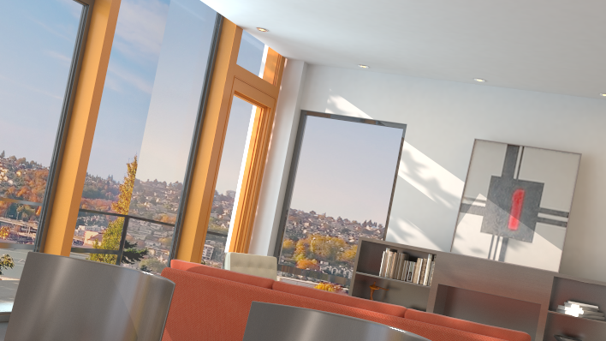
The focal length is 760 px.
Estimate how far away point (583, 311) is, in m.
7.822
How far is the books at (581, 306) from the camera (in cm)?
784.2
